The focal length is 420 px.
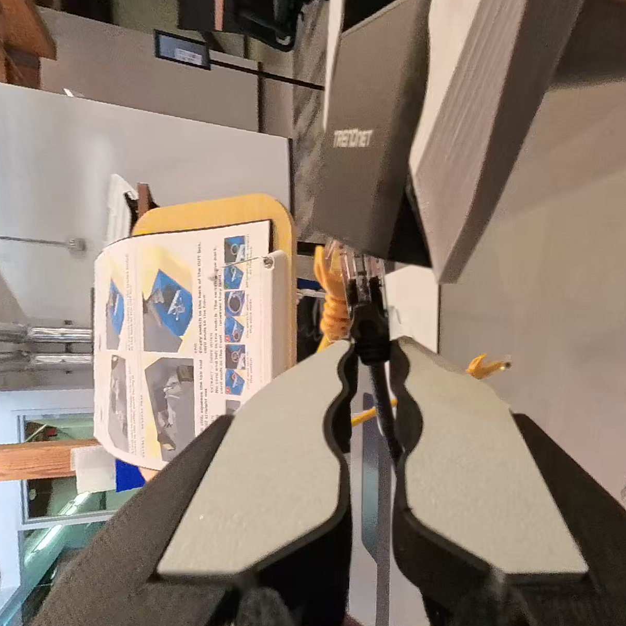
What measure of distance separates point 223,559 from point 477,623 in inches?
1.51

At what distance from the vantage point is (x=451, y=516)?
6.3cm

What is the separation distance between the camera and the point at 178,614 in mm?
55

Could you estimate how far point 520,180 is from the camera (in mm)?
331

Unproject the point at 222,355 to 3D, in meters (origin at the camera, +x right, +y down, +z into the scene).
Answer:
(-0.095, 0.053, 0.482)

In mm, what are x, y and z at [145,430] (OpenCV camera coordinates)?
(-202, 153, 541)

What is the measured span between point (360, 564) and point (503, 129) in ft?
2.422

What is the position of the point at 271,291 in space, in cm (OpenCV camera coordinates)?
(-3.5, -1.6, 42.9)

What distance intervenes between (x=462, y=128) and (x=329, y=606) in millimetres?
176

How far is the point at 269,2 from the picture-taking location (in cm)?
277.9

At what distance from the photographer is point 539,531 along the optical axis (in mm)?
58

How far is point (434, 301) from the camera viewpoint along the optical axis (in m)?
0.447

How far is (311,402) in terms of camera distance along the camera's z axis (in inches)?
3.80

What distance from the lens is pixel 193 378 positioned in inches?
19.81

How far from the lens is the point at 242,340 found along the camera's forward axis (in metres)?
0.466
